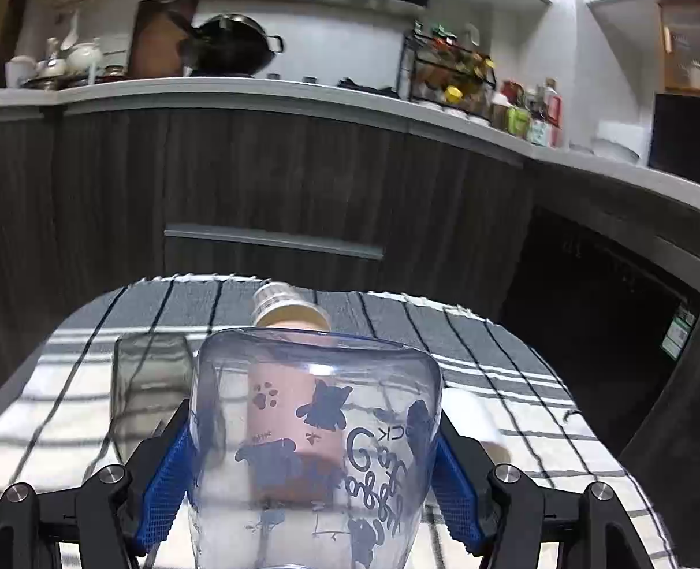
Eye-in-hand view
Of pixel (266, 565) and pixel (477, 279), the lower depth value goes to pixel (266, 565).
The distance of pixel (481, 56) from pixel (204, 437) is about 143.3 cm.
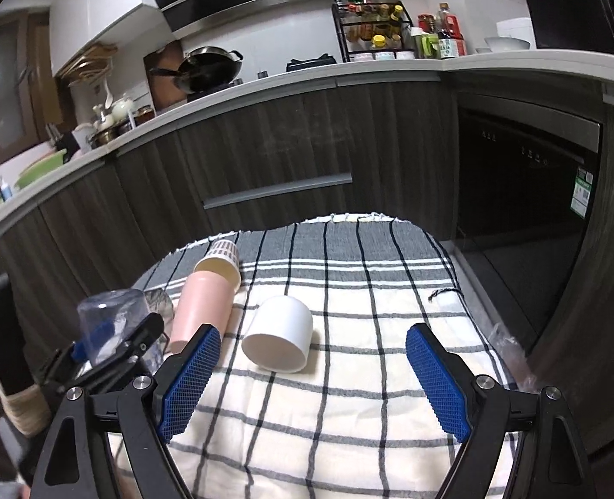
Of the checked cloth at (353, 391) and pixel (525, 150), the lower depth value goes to the checked cloth at (353, 391).
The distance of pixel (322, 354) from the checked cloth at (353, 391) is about 5.8 cm.
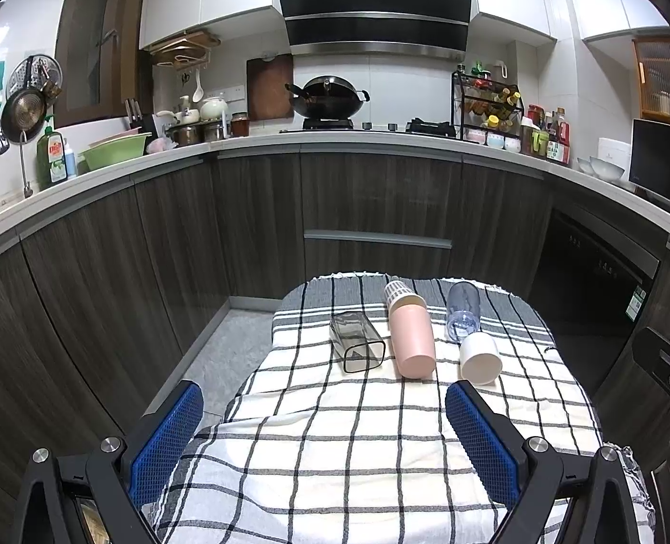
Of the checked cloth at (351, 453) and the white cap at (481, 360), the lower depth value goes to the checked cloth.
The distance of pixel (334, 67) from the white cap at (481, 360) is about 155.7 cm.
